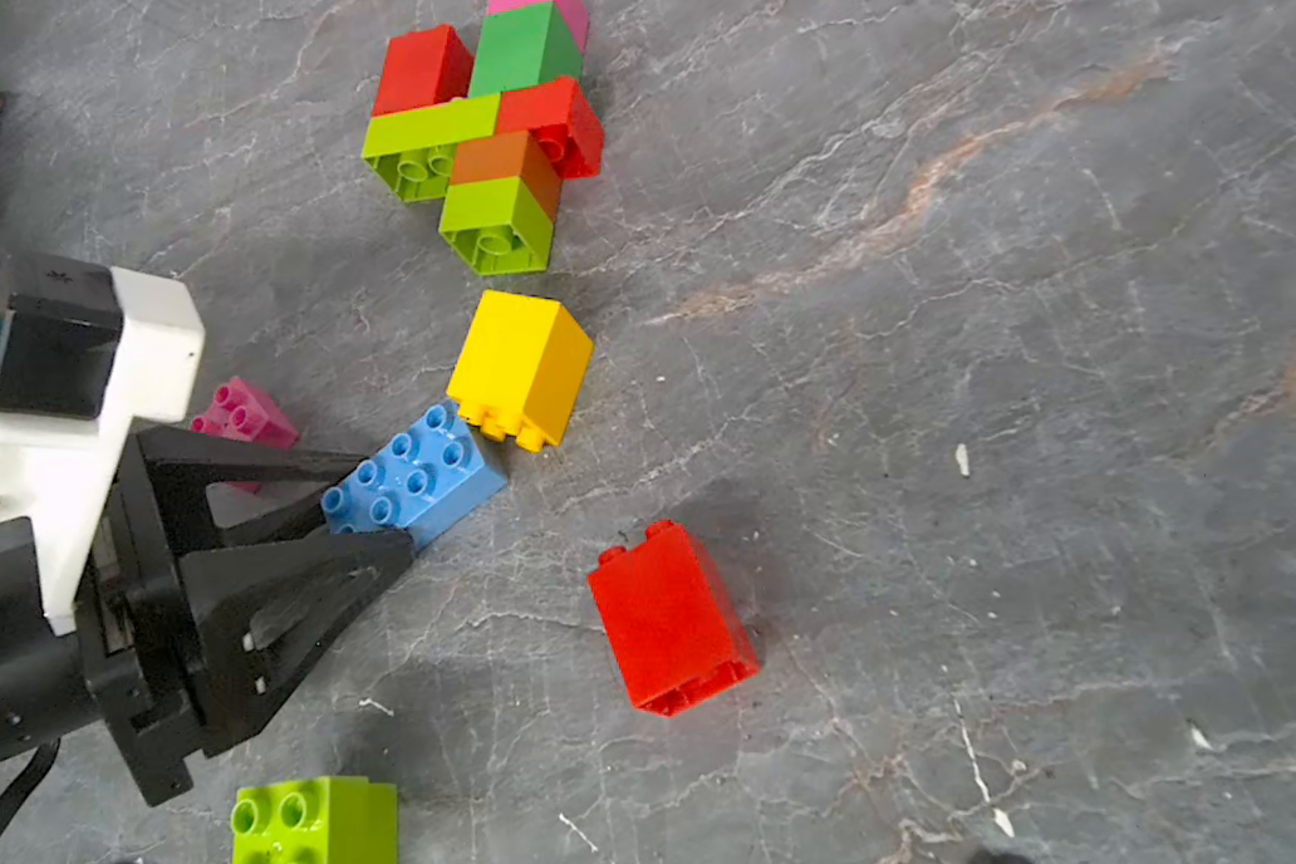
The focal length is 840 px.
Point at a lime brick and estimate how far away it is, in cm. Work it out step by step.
Position in the image: (314, 847)
Opposite edges: (234, 850), (398, 850)
Size in pixels = 398 - 234 = 164 px
Real size ~ 4.7 cm
Distance = focal length * real size / size in pixels = 840 * 4.7 / 164 = 24.1 cm
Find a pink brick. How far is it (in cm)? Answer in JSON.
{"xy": [245, 413], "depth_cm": 34.5}
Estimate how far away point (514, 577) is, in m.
0.292
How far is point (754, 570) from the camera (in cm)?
25.9
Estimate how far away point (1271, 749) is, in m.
0.196
